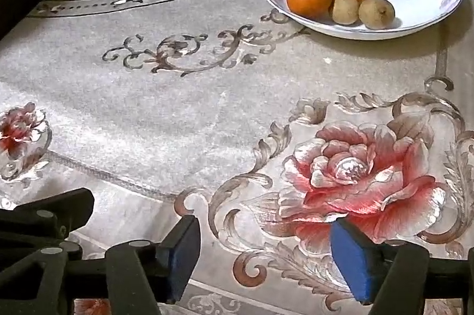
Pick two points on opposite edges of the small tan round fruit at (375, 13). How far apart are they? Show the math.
Real span ≈ 2.8 cm
Endpoints: (359, 5), (393, 22)
Span in pixels = √((393 - 359)² + (22 - 5)²) = 38 px
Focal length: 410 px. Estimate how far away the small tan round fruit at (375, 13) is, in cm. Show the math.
Depth = focal length × real span / span in pixels = 410 × 2.8 / 38 = 30.2 cm
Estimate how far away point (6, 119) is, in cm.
29.3
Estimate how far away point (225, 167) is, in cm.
25.1
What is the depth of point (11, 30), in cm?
37.7
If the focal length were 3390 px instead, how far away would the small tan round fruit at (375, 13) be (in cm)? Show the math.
Depth = focal length × real span / span in pixels = 3390 × 2.8 / 38 = 249.8 cm
